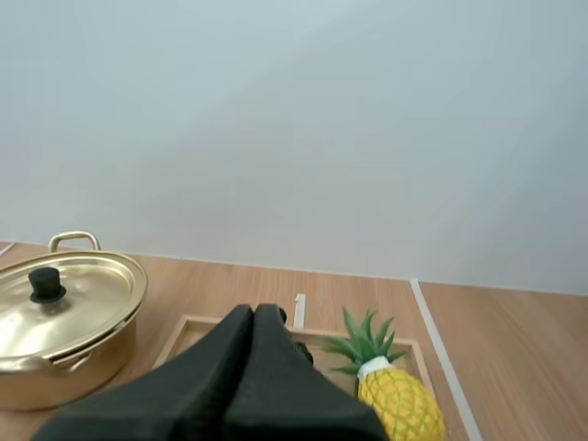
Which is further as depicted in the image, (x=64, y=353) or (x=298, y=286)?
(x=298, y=286)

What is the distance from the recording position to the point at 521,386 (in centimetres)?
36.6

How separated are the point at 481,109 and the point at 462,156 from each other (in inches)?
2.30

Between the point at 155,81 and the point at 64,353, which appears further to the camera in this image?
the point at 155,81

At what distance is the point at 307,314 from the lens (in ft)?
1.467

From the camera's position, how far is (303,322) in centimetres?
43.5

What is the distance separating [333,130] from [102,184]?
32.9 centimetres

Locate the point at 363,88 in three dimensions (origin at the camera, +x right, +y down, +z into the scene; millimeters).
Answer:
(79, -159, 416)

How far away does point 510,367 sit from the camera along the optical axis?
38.7cm

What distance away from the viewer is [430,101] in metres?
0.418

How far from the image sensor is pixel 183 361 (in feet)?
0.242

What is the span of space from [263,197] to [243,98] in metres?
0.130

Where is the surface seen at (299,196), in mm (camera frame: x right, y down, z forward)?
(5, -38, 484)

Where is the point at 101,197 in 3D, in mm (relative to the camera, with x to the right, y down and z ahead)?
(-279, -37, 507)

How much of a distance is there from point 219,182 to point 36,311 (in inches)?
9.90

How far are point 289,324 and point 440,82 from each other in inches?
13.18

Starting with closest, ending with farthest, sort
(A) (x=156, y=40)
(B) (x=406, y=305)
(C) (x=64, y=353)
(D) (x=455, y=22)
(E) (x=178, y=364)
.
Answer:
(E) (x=178, y=364) < (C) (x=64, y=353) < (D) (x=455, y=22) < (A) (x=156, y=40) < (B) (x=406, y=305)

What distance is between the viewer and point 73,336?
0.968ft

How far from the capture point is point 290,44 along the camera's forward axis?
0.400m

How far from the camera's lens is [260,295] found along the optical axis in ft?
1.568

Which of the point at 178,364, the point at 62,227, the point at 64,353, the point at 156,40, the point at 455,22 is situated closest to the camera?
the point at 178,364

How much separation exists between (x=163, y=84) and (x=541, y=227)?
52.8 cm

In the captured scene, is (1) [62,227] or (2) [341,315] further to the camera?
(1) [62,227]
